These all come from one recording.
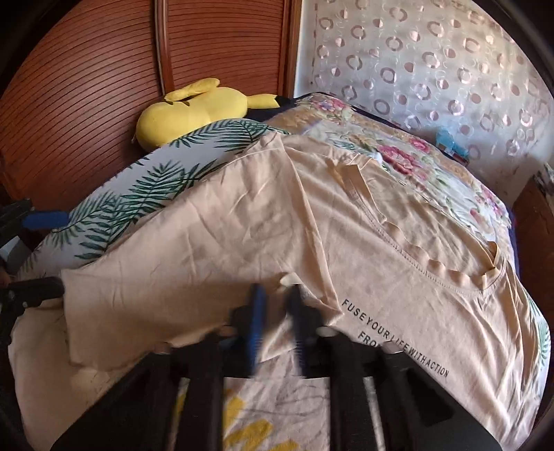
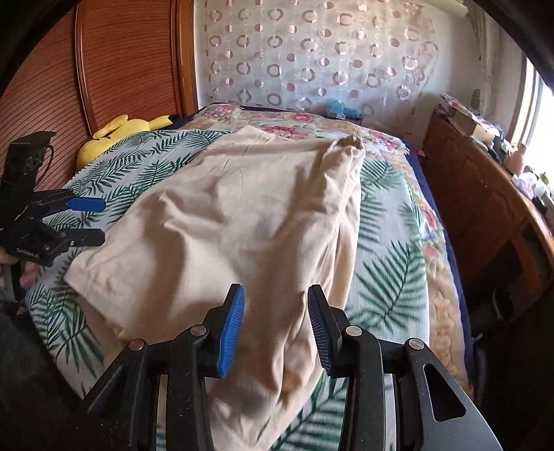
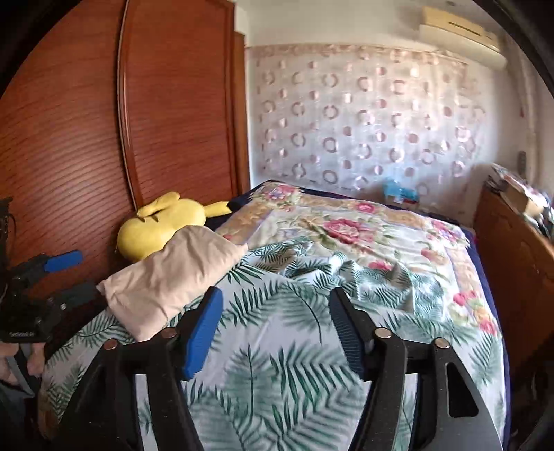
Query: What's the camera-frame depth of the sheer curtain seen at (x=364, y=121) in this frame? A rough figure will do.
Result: 1.59 metres
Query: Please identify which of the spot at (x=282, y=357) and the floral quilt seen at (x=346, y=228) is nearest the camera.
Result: The spot at (x=282, y=357)
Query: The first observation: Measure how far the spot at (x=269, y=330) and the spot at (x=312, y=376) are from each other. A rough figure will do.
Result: 0.04 metres
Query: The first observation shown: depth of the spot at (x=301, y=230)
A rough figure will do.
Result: 0.14 metres
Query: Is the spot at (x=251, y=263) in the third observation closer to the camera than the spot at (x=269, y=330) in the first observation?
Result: No
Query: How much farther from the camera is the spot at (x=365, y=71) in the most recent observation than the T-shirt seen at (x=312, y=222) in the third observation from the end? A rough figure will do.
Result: 1.19 metres
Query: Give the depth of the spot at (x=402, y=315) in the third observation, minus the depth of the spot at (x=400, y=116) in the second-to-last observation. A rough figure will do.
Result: -1.23 metres
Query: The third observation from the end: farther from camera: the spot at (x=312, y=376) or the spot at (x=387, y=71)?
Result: The spot at (x=387, y=71)
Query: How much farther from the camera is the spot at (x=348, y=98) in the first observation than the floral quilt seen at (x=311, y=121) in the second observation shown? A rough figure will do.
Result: 0.32 metres
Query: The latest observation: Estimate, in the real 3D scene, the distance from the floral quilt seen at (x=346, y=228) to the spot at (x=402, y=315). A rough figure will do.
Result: 0.81 metres
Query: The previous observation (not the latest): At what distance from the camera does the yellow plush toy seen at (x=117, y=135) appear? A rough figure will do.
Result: 0.68 metres
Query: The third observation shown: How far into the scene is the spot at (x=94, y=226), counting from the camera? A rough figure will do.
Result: 0.62 metres
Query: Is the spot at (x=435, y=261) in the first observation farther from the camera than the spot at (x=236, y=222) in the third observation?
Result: No
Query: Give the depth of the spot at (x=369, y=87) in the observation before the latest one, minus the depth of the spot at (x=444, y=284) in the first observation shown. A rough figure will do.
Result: 1.35 metres
